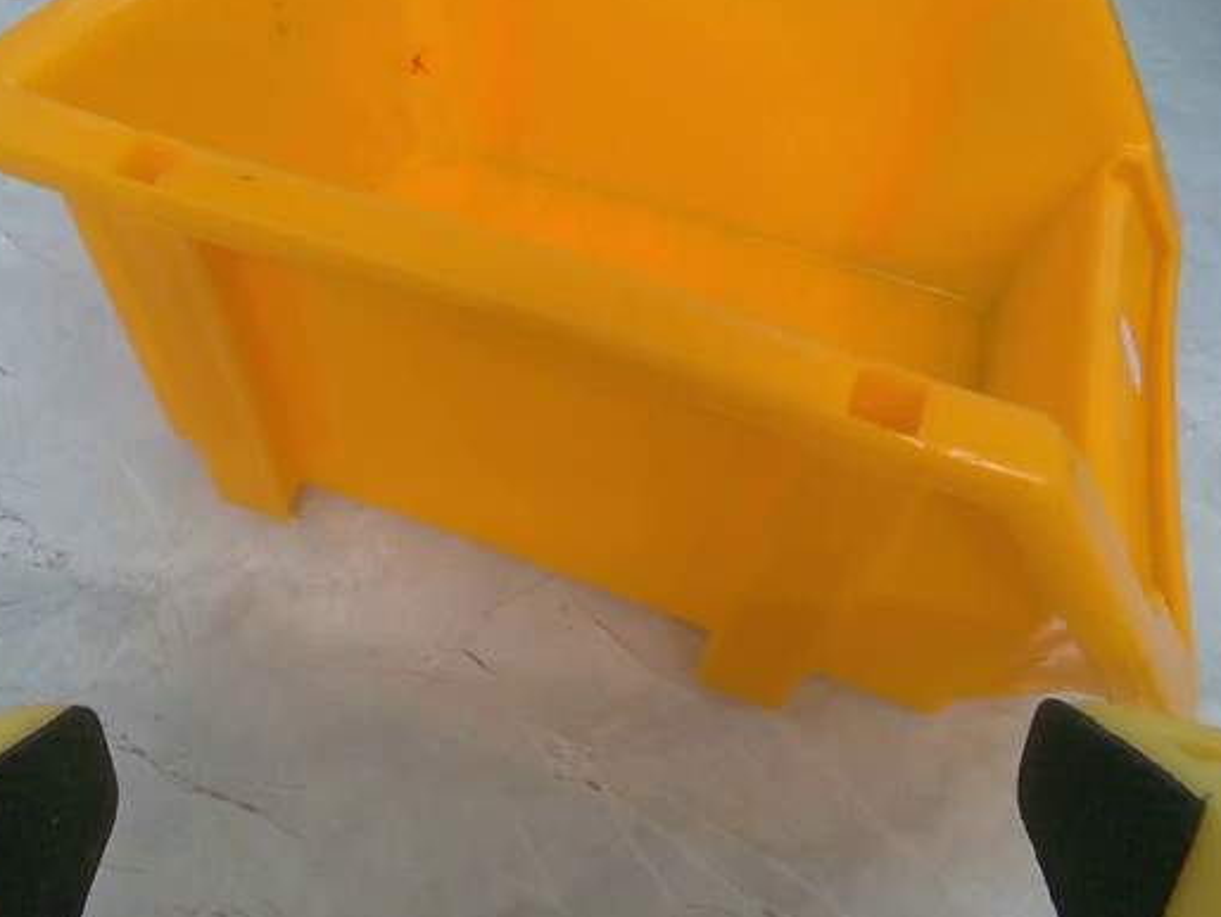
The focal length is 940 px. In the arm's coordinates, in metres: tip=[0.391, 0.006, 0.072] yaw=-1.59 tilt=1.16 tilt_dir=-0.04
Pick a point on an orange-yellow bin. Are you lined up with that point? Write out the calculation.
Orange-yellow bin: at (597, 236)
Going straight down, the gripper lands at: (543, 893)
Error right in the image ~ 0.011 m
Error up in the image ~ 0.137 m
Image right, in the arm's axes = (cos(yaw), sin(yaw)) = (cos(-1.59), sin(-1.59)) = (-0.019, -1.000)
Image up, in the arm's axes = (-sin(yaw), cos(yaw)) = (1.000, -0.019)
Move = error right * image right + error up * image up = 0.011 * (-0.019, -1.000) + 0.137 * (1.000, -0.019) = (0.137, -0.014) m
New position = tip + move = (0.391, 0.006) + (0.137, -0.014) = (0.528, -0.008) m
Distance to move = sqrt(0.137**2 + (-0.014)**2) = 0.138 m
Lined up (within 0.02 m)? 0.138 >= 0.02, so no
